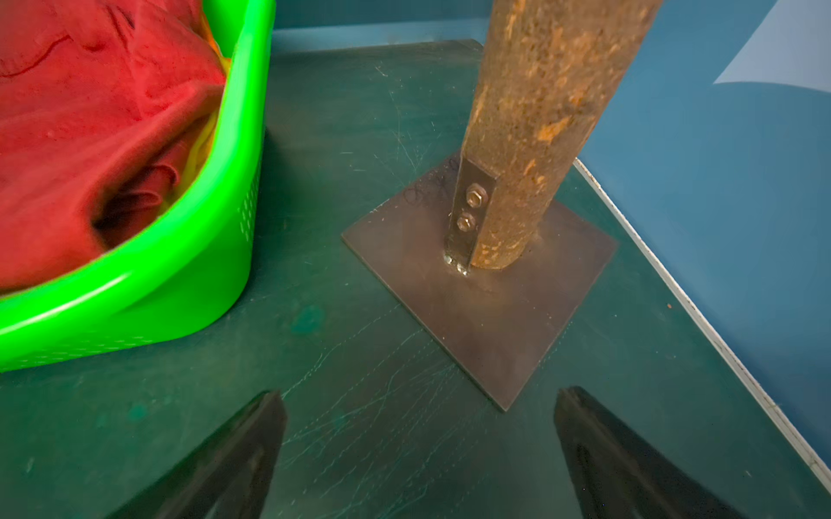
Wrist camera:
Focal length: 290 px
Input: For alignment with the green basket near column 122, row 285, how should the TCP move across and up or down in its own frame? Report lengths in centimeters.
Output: left 9.1cm / up 3.9cm
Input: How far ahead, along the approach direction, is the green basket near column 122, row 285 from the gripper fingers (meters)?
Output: about 0.013m
